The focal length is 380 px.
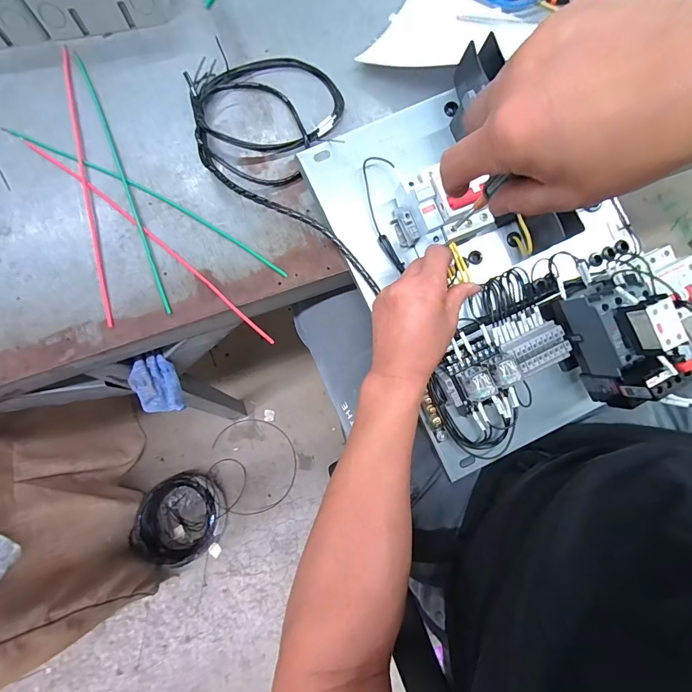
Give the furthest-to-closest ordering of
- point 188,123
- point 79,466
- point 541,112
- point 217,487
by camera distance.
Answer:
point 217,487, point 79,466, point 188,123, point 541,112

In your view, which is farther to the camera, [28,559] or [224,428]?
[224,428]

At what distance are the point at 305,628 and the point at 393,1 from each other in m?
0.77

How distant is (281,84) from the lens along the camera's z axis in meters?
0.52

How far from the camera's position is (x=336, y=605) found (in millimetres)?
271

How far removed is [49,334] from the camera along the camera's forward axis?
0.42 meters

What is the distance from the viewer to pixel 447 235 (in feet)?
1.28

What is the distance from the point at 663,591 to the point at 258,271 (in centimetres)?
42.5

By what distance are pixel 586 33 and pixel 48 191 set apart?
57.3 cm

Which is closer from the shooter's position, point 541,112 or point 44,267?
point 541,112

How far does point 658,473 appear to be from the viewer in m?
0.29

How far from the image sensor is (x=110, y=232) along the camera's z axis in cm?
45.9

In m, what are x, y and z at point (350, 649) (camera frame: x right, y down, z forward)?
(0.003, 0.206, 0.259)

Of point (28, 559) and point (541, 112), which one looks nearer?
point (541, 112)

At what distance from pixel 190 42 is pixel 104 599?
946mm

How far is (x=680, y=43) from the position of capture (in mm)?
147

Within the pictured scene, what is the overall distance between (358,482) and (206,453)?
2.470ft

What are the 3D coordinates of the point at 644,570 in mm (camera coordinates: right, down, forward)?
(185, 139, 236)

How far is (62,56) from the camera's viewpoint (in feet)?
1.80

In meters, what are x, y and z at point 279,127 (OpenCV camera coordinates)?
(-0.088, -0.287, 0.501)

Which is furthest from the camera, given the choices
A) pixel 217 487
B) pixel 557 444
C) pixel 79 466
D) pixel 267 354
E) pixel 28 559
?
pixel 267 354

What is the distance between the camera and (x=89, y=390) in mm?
502

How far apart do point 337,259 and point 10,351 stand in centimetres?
37.4
